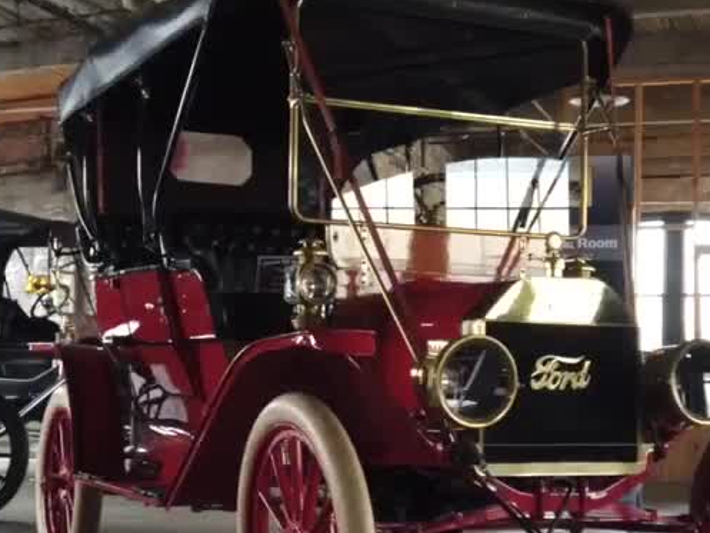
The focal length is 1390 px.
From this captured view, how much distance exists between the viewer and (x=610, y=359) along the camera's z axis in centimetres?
331

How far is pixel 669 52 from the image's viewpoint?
12.0m

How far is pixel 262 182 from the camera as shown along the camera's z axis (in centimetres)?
483

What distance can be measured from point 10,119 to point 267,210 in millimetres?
12714

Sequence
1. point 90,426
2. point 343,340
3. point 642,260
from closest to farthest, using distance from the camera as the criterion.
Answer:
point 343,340, point 90,426, point 642,260

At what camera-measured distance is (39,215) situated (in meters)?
17.0

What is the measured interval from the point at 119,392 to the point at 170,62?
113 centimetres

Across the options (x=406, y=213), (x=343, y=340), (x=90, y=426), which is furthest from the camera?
(x=90, y=426)

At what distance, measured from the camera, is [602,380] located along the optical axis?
10.8ft

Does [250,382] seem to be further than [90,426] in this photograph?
No

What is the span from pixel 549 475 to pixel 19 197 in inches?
570

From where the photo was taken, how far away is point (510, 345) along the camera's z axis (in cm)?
322

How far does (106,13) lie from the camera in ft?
37.8

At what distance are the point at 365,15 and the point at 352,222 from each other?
0.67 meters

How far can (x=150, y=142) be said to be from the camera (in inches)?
189

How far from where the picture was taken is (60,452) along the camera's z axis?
529 centimetres

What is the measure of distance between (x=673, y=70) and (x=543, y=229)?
8.54 m

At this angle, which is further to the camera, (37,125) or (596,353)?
(37,125)

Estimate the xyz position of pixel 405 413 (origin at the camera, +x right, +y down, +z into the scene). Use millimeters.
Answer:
(115, 340, 3198)

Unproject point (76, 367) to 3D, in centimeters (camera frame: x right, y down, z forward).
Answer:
(-94, 34, 466)

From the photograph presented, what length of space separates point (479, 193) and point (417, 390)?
89 cm

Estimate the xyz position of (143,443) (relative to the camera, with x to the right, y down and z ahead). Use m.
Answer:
(-0.70, 0.59, 4.61)

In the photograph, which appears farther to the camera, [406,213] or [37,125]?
[37,125]
